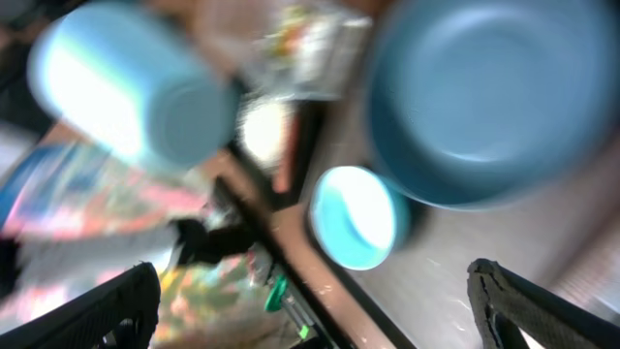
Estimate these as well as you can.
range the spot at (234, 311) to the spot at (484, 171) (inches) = 66.8
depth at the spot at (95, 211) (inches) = 39.9
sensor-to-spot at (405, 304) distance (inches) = 14.4
